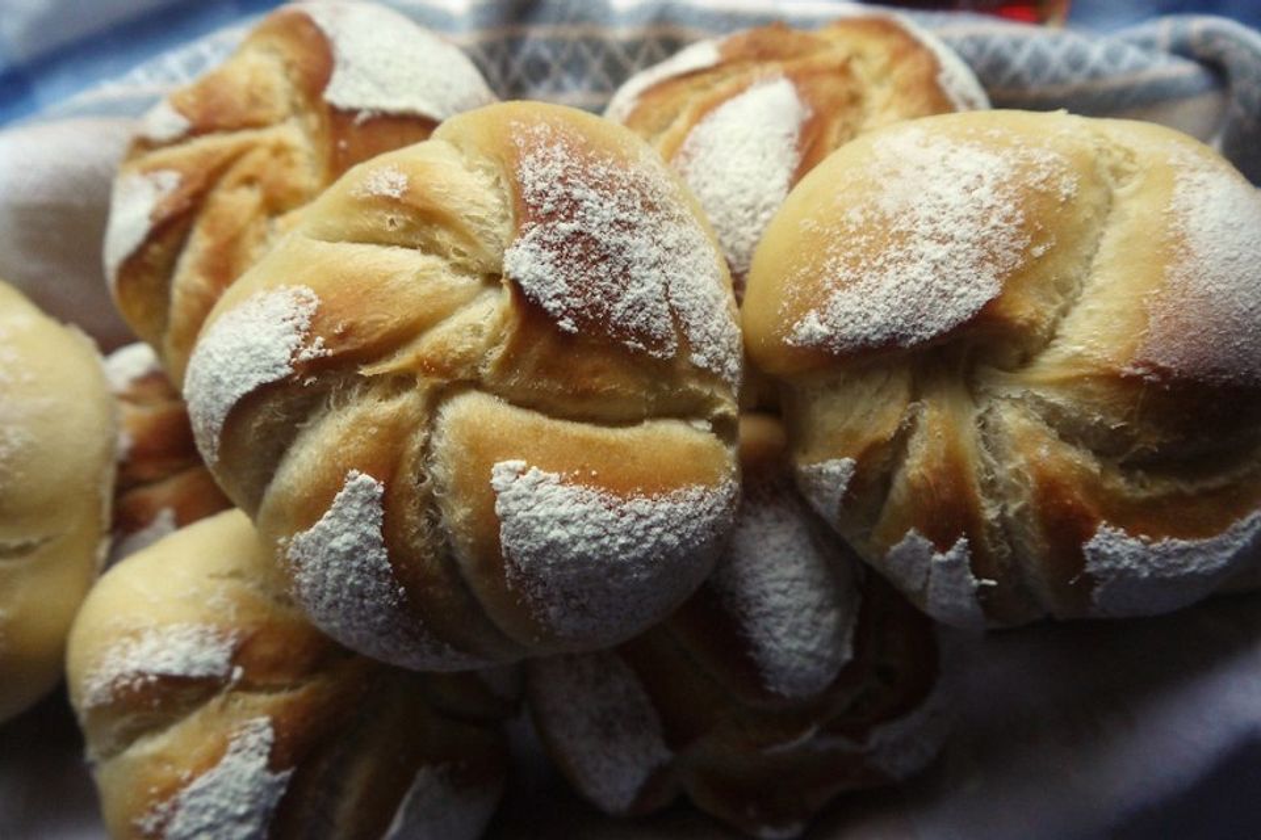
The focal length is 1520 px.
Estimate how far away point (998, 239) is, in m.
0.236
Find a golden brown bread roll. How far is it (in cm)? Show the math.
Location: (485, 394)
Edges: (339, 638), (635, 138)
Size in the image = sqrt((635 - 339)^2 + (638 - 138)^2) = 581 px
Physical size ≈ 9.0 cm
Distance = focal length * physical size / size in the image = 1520 * 9.0 / 581 = 23.5 cm
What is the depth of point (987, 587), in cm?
24.8
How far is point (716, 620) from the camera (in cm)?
26.8
